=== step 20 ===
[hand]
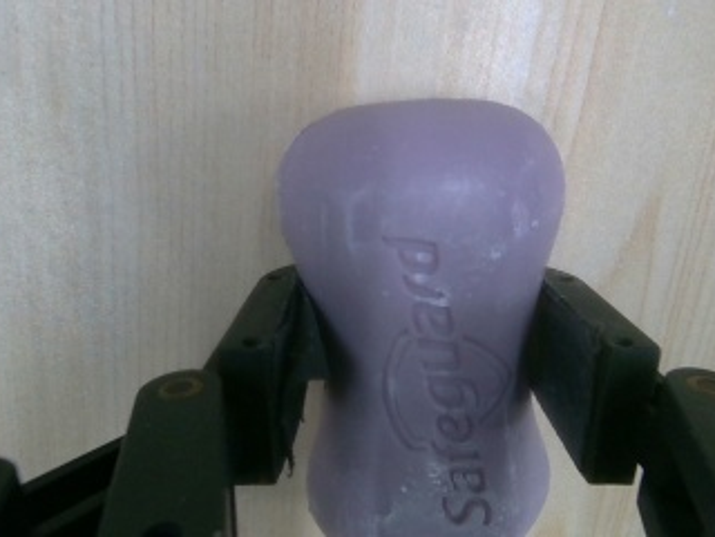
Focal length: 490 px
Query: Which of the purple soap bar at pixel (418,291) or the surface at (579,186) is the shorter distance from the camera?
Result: the purple soap bar at pixel (418,291)
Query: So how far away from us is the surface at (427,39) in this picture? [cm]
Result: 10.0 centimetres
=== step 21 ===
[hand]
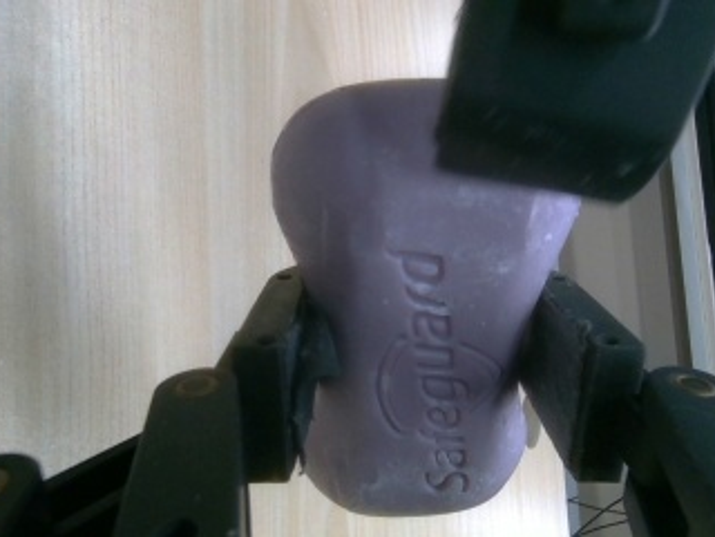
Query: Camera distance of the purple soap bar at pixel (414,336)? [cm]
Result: 7.3 centimetres
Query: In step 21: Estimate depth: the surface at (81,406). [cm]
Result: 15.2 centimetres
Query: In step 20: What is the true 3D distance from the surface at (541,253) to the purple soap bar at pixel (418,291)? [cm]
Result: 2.1 centimetres
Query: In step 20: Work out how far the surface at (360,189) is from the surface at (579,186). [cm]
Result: 6.6 centimetres
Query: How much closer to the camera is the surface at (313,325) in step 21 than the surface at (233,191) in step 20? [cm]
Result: 3.1 centimetres
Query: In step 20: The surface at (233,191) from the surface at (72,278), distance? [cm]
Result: 4.3 centimetres
